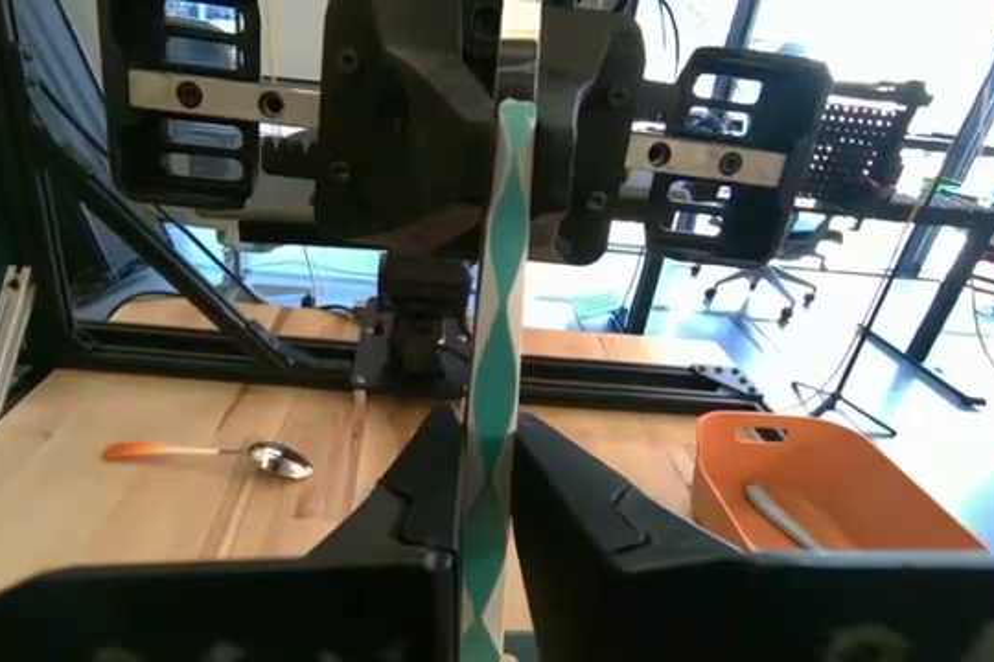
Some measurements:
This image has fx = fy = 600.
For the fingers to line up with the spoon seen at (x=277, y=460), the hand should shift 147 mm left.
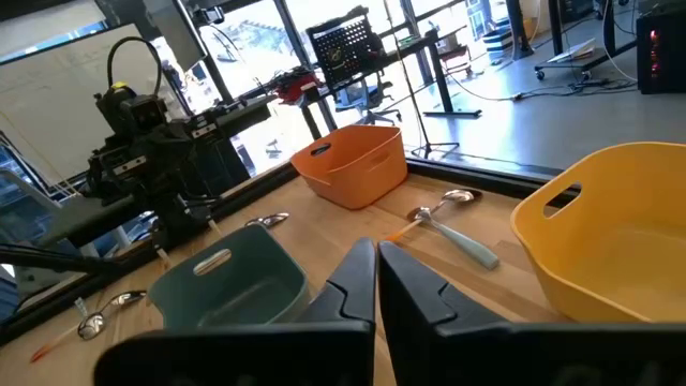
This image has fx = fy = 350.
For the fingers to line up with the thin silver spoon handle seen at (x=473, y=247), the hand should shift 115 mm right.
